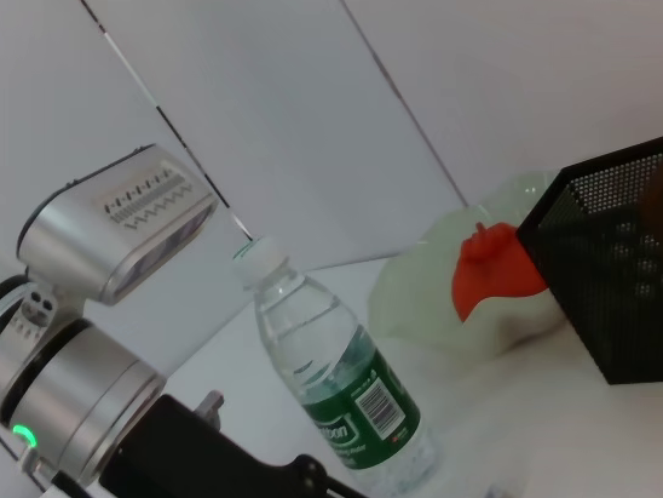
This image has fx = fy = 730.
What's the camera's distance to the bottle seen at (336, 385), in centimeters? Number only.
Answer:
43.3
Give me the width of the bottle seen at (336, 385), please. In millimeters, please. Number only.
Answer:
58
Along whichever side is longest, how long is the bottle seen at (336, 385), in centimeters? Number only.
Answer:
17.9
